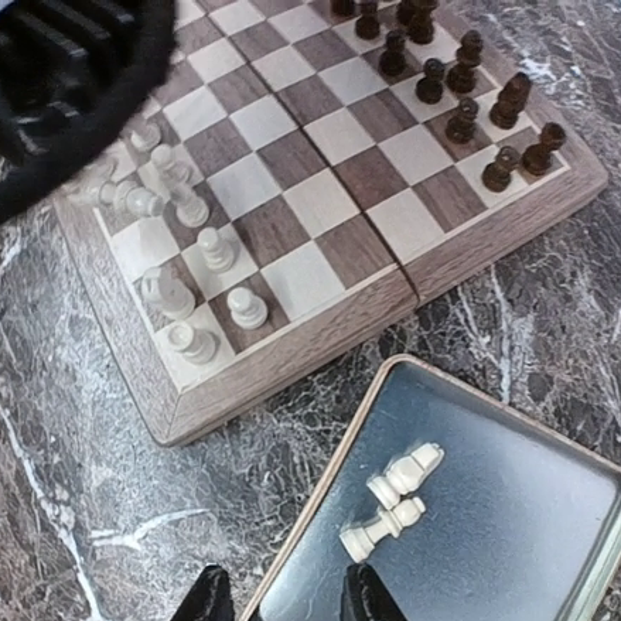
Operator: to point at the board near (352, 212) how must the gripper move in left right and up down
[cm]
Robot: 3.2 cm right / 4.4 cm up
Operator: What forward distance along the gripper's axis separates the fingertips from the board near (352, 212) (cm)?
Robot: 17.6 cm
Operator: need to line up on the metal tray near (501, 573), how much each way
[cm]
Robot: 11.3 cm right / 11.7 cm down
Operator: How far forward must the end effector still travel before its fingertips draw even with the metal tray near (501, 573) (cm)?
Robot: 8.2 cm
